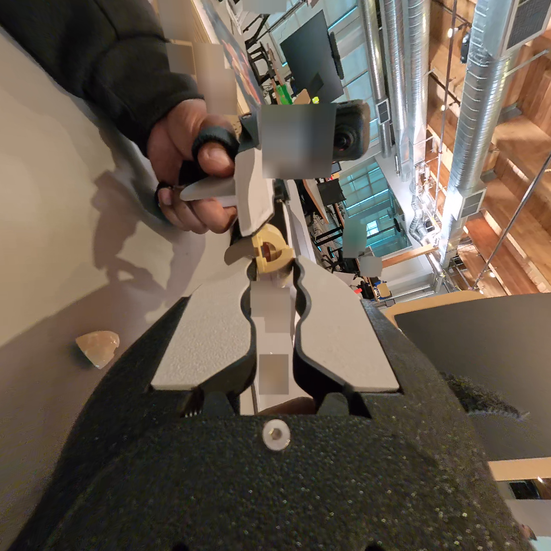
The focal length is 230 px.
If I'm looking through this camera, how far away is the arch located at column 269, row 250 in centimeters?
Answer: 13.2 cm
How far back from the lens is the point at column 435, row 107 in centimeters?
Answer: 446.1 cm
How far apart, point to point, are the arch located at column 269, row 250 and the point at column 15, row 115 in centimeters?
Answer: 18.7 cm
